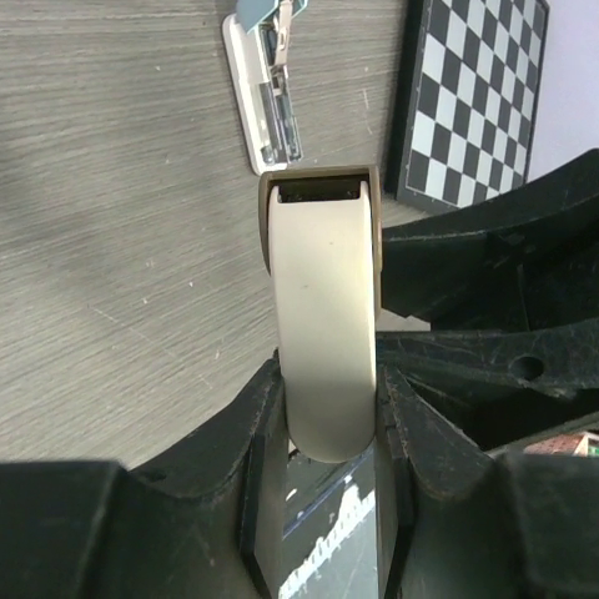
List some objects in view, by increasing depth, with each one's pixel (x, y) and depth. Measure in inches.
- white metal stapler: [256, 35]; 13.0 in
- black and white checkerboard: [468, 85]; 22.3 in

